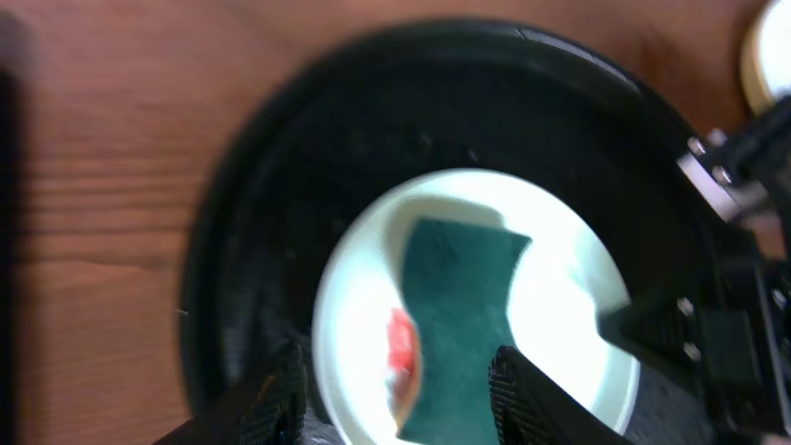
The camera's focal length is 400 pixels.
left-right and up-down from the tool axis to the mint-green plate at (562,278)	0.106 m to the right, 0.073 m down
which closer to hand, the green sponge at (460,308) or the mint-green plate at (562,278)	The green sponge
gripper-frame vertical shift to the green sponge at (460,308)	0.072 m down
